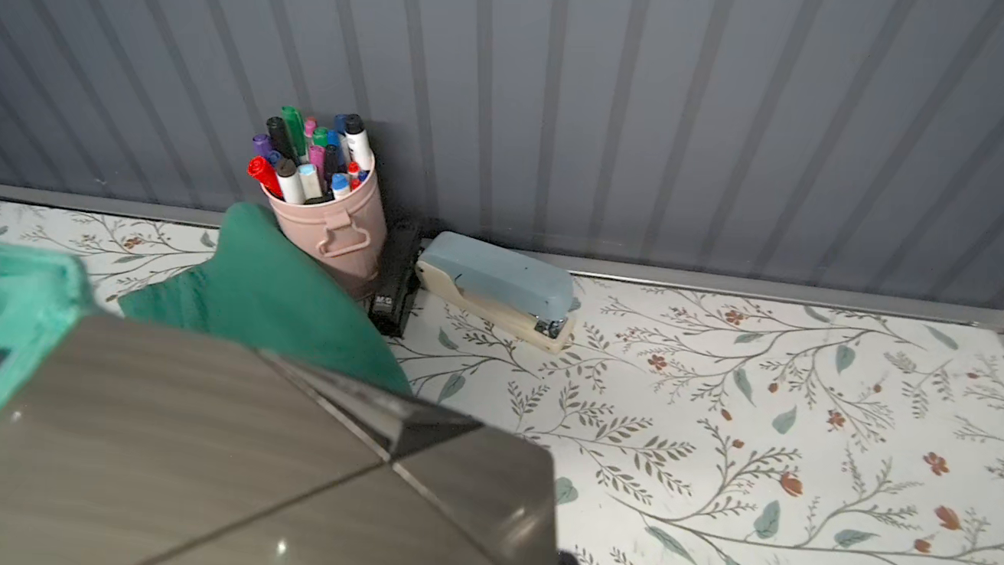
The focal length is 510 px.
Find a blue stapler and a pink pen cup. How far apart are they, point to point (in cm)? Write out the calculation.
Blue stapler: at (499, 292), depth ≈ 44.3 cm
Pink pen cup: at (327, 210), depth ≈ 40.9 cm
Difference in the image plane ≈ 14.9 cm
Depth difference = 44.3 - 40.9 = 3.4 cm
Distance = sqrt(difference in the image plane^2 + depth difference^2) = sqrt(14.9^2 + 3.4^2) = 15.3 cm
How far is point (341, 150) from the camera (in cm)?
41.6
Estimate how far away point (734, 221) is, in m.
0.49
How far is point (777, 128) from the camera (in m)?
0.42
